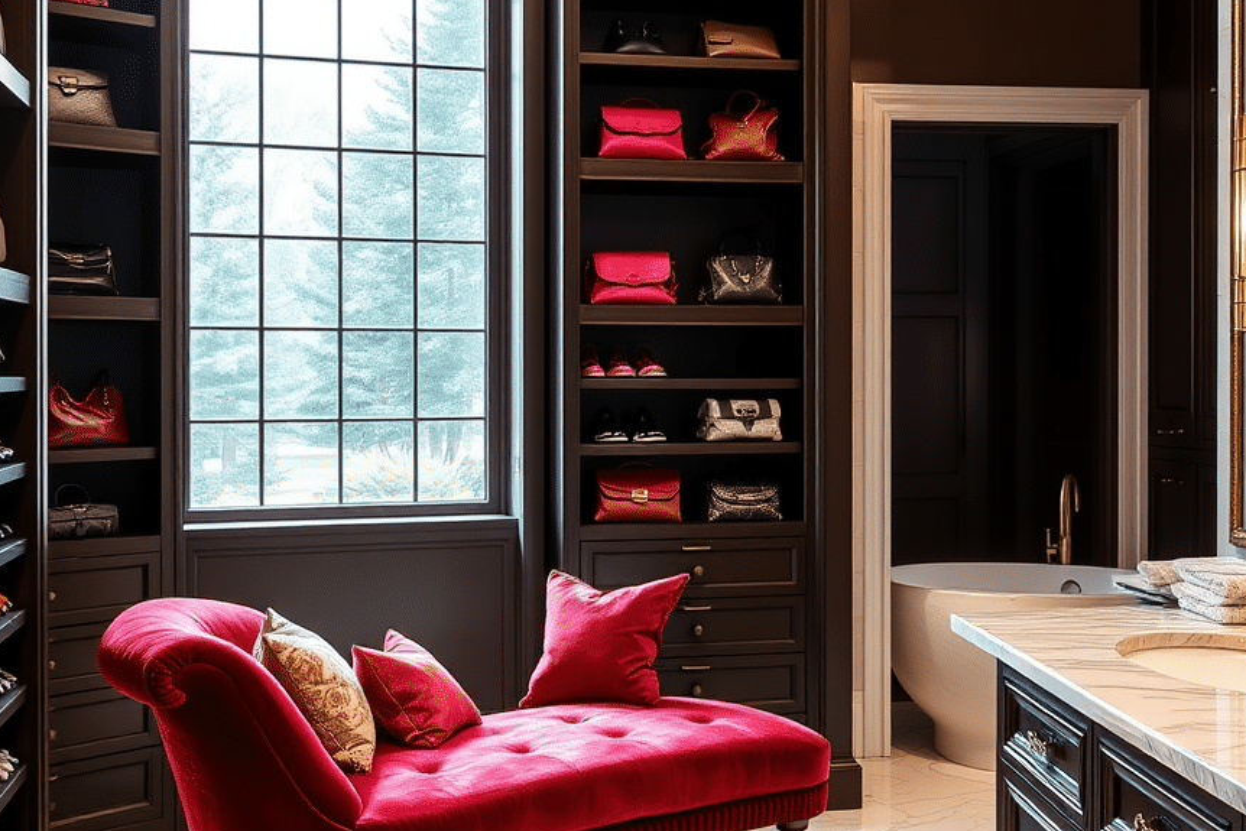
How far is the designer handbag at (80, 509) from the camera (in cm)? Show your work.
Endpoints: (49, 512), (118, 512)
Physical size ≈ 18.9 cm
Size in pixels = 118 − 49 = 69 px
Focal length ≈ 1660 px
Distance from the camera = focal length × physical size / size in pixels = 1660 × 18.9 / 69 = 454.7 cm
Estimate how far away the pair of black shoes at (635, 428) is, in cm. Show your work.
Endpoints: (591, 433), (664, 431)
Physical size ≈ 22.8 cm
Size in pixels = √((664 − 591)² + (433 − 431)²) = 73 px
Distance from the camera = focal length × physical size / size in pixels = 1660 × 22.8 / 73 = 518.5 cm
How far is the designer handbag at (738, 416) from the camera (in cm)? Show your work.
Endpoints: (697, 419), (780, 419)
Physical size ≈ 25.8 cm
Size in pixels = 780 − 697 = 83 px
Distance from the camera = focal length × physical size / size in pixels = 1660 × 25.8 / 83 = 516.0 cm
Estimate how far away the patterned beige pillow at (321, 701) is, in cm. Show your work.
Endpoints: (266, 614), (373, 755)
Physical size ≈ 38.4 cm
Size in pixels = √((373 − 266)² + (755 − 614)²) = 177 px
Distance from the camera = focal length × physical size / size in pixels = 1660 × 38.4 / 177 = 360.1 cm
